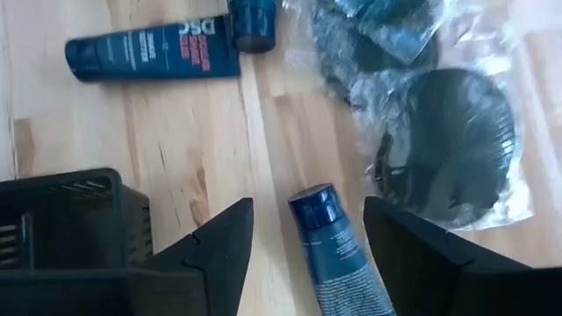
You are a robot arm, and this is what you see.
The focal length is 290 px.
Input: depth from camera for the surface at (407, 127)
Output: about 168mm
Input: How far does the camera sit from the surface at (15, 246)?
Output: about 171mm
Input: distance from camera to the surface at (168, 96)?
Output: about 193mm
